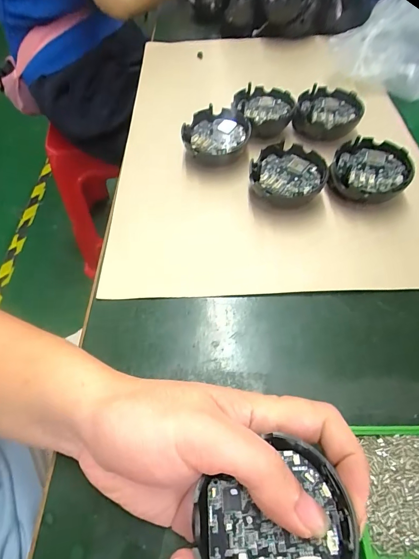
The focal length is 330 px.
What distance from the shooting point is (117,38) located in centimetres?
69.7

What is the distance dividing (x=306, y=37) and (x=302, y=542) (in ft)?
2.05

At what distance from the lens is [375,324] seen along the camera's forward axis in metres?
0.26

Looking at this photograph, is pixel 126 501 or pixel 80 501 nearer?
pixel 126 501

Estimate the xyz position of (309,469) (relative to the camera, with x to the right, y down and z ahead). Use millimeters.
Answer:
(50, 95, 167)

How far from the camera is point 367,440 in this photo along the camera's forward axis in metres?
0.20

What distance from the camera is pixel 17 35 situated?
2.188 ft

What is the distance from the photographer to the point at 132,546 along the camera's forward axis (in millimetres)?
190

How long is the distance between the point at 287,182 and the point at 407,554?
272mm

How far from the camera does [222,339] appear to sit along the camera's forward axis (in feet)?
0.85

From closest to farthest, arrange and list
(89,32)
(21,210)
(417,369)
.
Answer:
(417,369) → (89,32) → (21,210)

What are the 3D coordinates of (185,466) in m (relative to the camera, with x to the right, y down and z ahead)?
(-0.011, 0.082, 0.147)

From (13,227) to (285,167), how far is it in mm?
1343

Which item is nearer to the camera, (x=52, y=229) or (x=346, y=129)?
(x=346, y=129)

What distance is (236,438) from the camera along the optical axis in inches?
5.94

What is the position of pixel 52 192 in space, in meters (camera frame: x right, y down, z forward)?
(-0.680, -0.379, 1.448)

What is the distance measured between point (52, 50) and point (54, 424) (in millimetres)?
779

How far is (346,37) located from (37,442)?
526mm

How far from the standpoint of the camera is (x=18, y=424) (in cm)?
19.8

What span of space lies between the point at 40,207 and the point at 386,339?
1477 millimetres

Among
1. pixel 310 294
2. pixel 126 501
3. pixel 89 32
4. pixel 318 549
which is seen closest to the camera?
pixel 318 549

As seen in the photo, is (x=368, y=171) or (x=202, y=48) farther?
(x=202, y=48)

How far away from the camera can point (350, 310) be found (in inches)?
10.49
